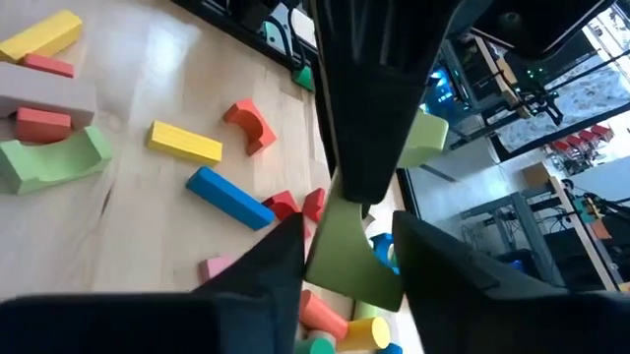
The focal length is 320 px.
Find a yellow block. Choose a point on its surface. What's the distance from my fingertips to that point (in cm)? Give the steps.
Where the fingertips would meet: at (344, 231), depth ≈ 10.9 cm
Yellow block: at (171, 141), depth ≈ 31.0 cm
Forward = object depth - fingertip depth = 31.0 - 10.9 = 20.1 cm
Right of the fingertips ≈ -14.8 cm
Down from the fingertips ≈ -5.3 cm
Distance = sqrt(forward^2 + right^2 + down^2) = sqrt(20.1^2 + (-14.8)^2 + (-5.3)^2) = 25.5 cm
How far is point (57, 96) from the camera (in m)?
0.24
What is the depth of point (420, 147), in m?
0.11
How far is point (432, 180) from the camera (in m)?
2.81
